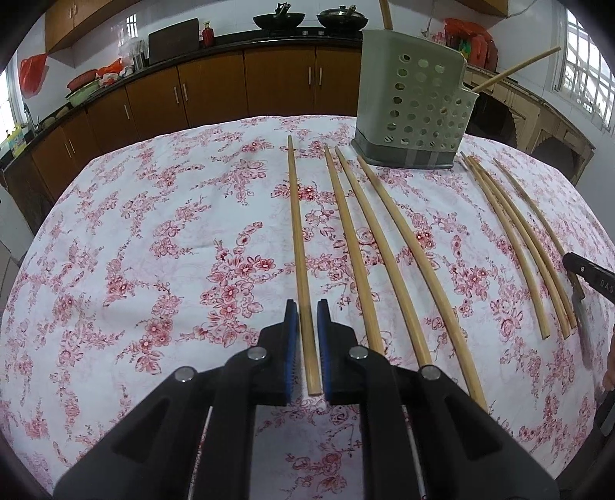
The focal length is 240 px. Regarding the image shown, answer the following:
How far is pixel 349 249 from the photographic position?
159 millimetres

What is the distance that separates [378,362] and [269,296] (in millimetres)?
82

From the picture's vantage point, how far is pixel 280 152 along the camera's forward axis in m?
0.246

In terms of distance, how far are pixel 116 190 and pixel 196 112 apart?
122.2 centimetres

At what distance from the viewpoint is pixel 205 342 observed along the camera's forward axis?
0.383 ft

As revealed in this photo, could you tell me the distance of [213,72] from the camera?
36.70 inches

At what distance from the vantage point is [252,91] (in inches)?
41.98

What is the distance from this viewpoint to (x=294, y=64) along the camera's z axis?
97.1cm

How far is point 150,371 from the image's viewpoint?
10.1 cm

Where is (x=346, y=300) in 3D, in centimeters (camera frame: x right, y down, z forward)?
(2.4, 2.9, 13.6)

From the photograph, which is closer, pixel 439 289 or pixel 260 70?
pixel 439 289

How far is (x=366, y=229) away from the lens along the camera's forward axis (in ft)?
0.567

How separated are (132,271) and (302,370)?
14.3 cm

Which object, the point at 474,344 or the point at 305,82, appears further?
the point at 305,82

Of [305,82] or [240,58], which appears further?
[305,82]

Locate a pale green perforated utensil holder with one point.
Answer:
[413, 104]

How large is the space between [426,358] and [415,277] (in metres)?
0.056

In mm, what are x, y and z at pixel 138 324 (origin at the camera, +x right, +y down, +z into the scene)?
(-108, 47, 118)
